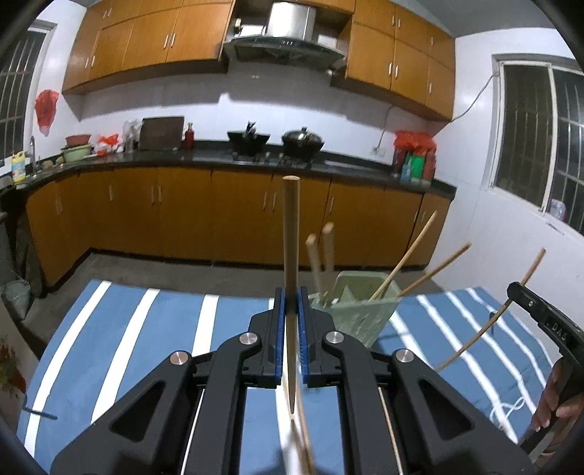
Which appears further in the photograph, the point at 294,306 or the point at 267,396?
the point at 267,396

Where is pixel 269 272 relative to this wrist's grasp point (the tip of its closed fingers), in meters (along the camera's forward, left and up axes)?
(1.546, 0.159, -0.229)

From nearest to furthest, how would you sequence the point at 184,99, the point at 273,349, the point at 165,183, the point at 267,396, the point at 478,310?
the point at 273,349 → the point at 267,396 → the point at 478,310 → the point at 165,183 → the point at 184,99

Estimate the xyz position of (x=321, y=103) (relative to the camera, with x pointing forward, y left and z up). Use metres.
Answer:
(1.723, -0.266, 1.173)

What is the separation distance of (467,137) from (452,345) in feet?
6.282

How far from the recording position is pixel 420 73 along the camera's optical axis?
4.287ft

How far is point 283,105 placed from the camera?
5.552 ft

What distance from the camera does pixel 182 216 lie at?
4.601ft

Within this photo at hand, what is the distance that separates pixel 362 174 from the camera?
1.576 metres

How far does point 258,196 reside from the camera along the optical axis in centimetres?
142.5

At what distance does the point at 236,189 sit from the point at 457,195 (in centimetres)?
183.8

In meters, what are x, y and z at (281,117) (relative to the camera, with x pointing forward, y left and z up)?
(1.737, 0.082, 1.019)

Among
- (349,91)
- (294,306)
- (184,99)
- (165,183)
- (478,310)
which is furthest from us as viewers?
(349,91)

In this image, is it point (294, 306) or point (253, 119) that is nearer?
point (294, 306)

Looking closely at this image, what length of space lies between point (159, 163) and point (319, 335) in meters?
1.518

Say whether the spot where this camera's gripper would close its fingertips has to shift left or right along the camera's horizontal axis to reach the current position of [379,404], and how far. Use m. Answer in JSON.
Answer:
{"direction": "right", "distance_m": 0.024}

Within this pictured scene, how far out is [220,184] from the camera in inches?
53.14

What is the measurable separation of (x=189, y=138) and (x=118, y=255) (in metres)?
1.163

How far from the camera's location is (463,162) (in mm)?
1470

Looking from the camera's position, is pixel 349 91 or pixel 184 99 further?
pixel 349 91

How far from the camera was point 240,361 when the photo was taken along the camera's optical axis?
0.066 m

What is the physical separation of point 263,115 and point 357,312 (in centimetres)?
184.9

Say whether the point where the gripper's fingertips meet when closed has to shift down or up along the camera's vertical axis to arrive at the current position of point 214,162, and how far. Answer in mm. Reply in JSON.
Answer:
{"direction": "up", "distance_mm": 499}

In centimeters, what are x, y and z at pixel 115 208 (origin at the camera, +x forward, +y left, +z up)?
(127.9, 129.8, 21.4)

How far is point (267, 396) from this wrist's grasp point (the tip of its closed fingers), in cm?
24.1

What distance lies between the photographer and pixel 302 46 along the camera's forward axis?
1126 millimetres

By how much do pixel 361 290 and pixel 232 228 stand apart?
126.7 centimetres
